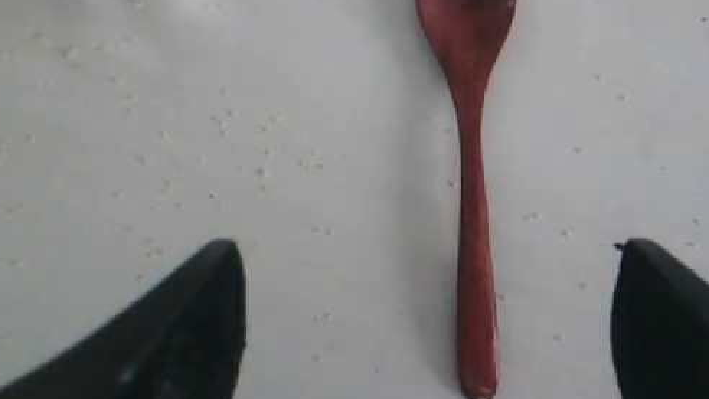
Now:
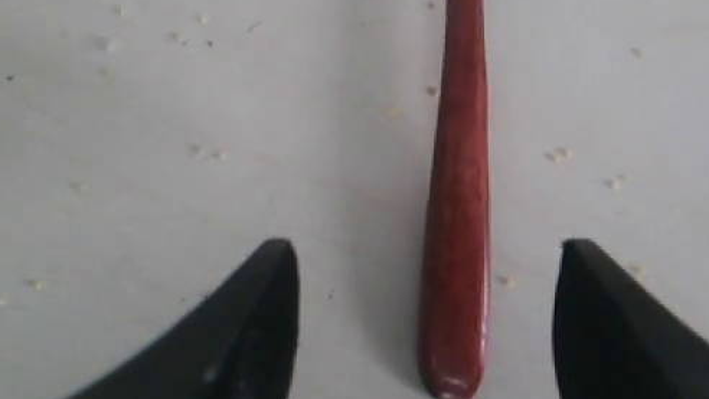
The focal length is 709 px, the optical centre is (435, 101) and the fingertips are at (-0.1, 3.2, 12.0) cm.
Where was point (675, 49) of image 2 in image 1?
[603, 147]
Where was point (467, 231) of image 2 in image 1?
[479, 275]
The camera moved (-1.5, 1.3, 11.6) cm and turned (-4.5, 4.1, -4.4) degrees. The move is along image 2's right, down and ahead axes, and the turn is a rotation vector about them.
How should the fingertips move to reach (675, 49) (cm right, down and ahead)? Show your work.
Same point in image 1: (603, 147)
Lens distortion: small
Without the rotation = (603, 147) rotated by (4.5, -4.1, 4.4) degrees = (548, 102)
Shift in x = 548 − 675 = -127 px
Pixels from centre = 548 − 435 = 113 px
Depth = (focal length × move right − pixels from centre × move ahead) / shift = (709 × (-1.5) − 113 × 11.6) / (-127) = (-1063.5 − 1310.8) / (-127) = -2374.3 / (-127) = 18.7 cm
Right of the camera = (x − centre x) × depth / focal length = (675 − 435) × 18.7 / 709 = 6.3 cm
Down from the camera = (y − centre y) × depth / focal length = (49 − 101) × 18.7 / 709 = -1.4 cm
Offset = (right, down, depth) − fingertips = (6.3, -1.4, 18.7) − (-0.1, 3.2, 12.0) = (6.4, -4.6, 6.7) cm
Between the fingers? no
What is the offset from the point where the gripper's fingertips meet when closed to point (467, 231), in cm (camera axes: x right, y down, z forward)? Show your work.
Same point in image 1: (479, 275)
Lens distortion: small
Without the rotation = (479, 275) rotated by (4.5, -4.1, 4.4) degrees = (417, 218)
Shift in x = 417 − 467 = -50 px
Pixels from centre = 417 − 435 = -18 px
Depth = (focal length × move right − pixels from centre × move ahead) / shift = (709 × (-1.5) − (-18) × 11.6) / (-50) = (-1063.5 − (-208.8)) / (-50) = -854.7 / (-50) = 17.1 cm
Right of the camera = (x − centre x) × depth / focal length = (467 − 435) × 17.1 / 709 = 0.8 cm
Down from the camera = (y − centre y) × depth / focal length = (231 − 101) × 17.1 / 709 = 3.1 cm
Offset = (right, down, depth) − fingertips = (0.8, 3.1, 17.1) − (-0.1, 3.2, 12.0) = (0.9, -0.1, 5.1) cm
Between the fingers? no
